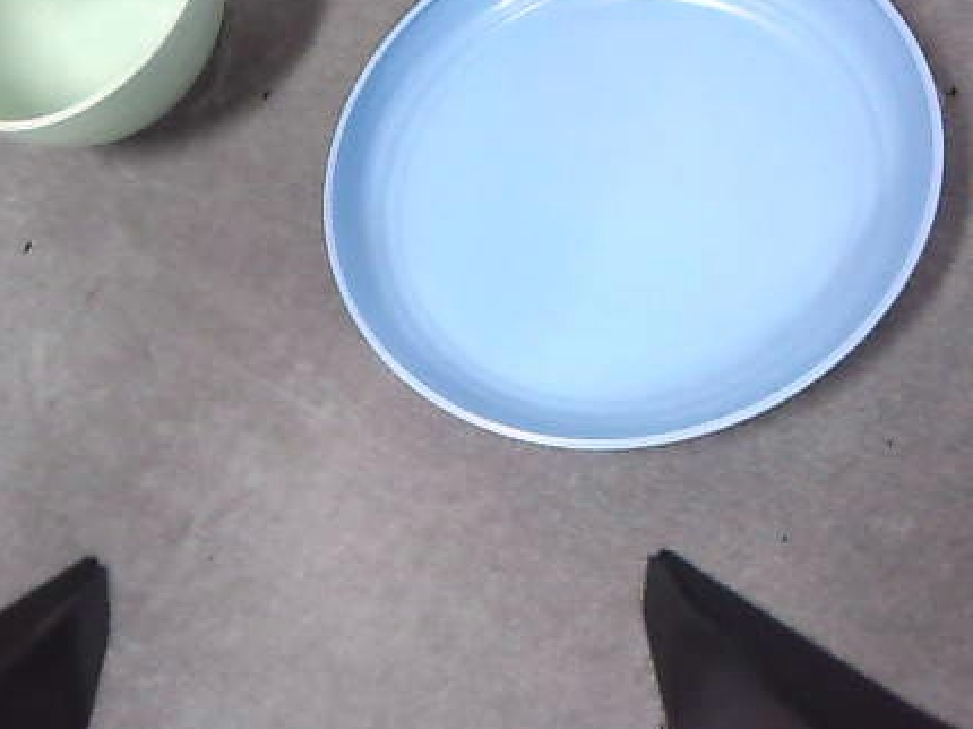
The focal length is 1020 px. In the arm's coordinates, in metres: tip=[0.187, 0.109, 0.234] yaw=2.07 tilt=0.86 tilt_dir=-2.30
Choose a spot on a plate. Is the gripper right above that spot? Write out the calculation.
Plate: at (634, 177)
Spot straight below the gripper: (627, 721)
Error right in the picture ≈ 0.021 m
Error up in the picture ≈ 0.178 m
Picture right, in the arm's axes = (cos(yaw), sin(yaw)) = (cos(2.07), sin(2.07)) = (-0.479, 0.878)
Picture up, in the arm's axes = (-sin(yaw), cos(yaw)) = (-0.878, -0.479)
Move = error right * picture right + error up * picture up = 0.021 * (-0.479, 0.878) + 0.178 * (-0.878, -0.479) = (-0.166, -0.067) m
Target = tip + move = (0.187, 0.109) + (-0.166, -0.067) = (0.021, 0.042) m
Distance to move = sqrt((-0.166)^2 + (-0.067)^2) = 0.179 m
Lined up (within 0.02 m)? 0.179 >= 0.02, so no
